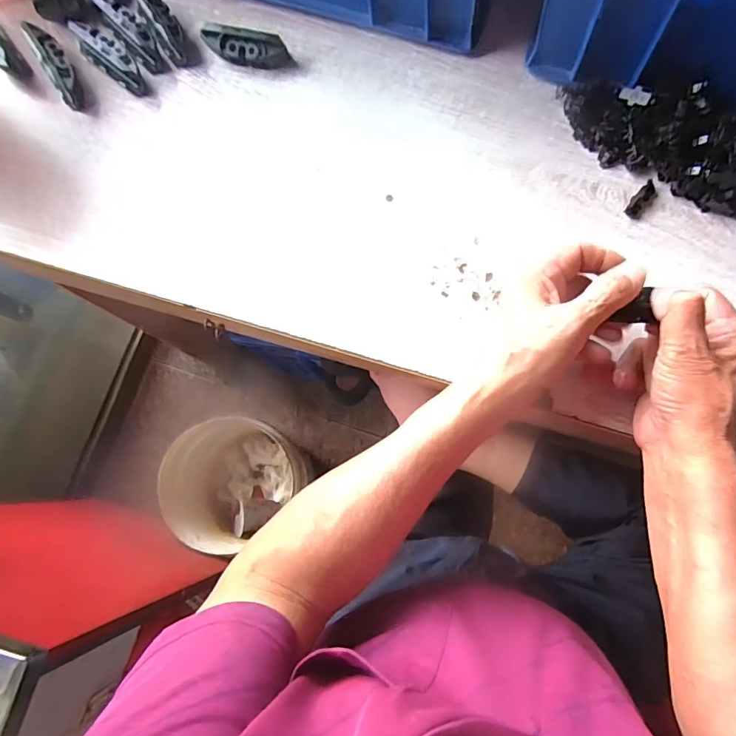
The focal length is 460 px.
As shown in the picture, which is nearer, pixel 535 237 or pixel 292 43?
pixel 535 237

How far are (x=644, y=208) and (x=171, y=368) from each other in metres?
1.142

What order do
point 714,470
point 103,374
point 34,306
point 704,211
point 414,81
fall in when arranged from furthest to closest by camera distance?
point 103,374
point 34,306
point 414,81
point 704,211
point 714,470

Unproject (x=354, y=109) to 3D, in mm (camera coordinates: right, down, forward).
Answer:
(-5, -217, 435)

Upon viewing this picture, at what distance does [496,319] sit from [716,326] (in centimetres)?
15.5

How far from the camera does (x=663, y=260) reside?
36.5 cm

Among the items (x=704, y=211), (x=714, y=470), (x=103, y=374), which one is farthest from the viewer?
(x=103, y=374)

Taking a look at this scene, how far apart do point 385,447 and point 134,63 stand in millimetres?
392

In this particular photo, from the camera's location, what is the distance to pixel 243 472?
3.492ft

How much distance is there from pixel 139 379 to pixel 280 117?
0.957 metres

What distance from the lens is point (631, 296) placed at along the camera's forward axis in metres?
0.279

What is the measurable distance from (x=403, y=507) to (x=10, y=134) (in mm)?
469

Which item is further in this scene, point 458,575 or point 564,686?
point 458,575

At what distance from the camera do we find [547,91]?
41.8cm

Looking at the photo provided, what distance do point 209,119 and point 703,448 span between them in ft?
1.548

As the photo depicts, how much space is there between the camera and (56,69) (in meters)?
0.457

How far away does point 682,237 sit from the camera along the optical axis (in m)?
0.372

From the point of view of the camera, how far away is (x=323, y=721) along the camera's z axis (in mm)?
231

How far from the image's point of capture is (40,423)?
51.50 inches

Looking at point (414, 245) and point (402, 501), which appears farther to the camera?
point (414, 245)

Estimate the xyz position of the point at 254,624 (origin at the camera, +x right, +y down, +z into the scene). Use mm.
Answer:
(-69, 161, 275)

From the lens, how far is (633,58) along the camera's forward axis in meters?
0.374

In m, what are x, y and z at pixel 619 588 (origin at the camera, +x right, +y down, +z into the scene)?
(0.273, 0.239, 0.430)
